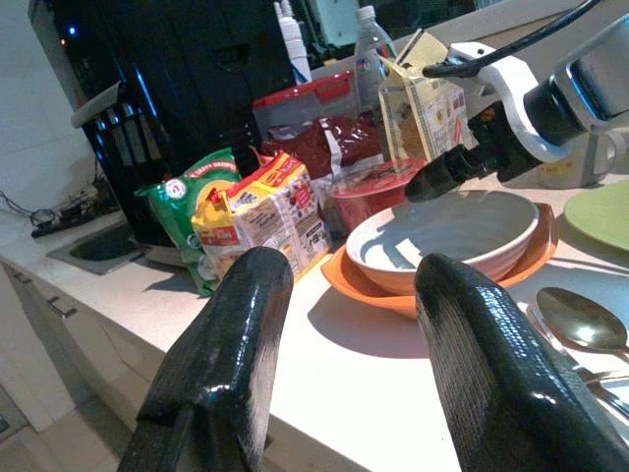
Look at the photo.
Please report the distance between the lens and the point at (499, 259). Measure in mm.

279 millimeters

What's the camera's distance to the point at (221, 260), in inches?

18.0 inches

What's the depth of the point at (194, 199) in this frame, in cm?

48.6 centimeters

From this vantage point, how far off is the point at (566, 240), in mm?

388 millimeters

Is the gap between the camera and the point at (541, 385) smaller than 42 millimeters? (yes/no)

No

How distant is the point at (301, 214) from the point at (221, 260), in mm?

108 millimeters

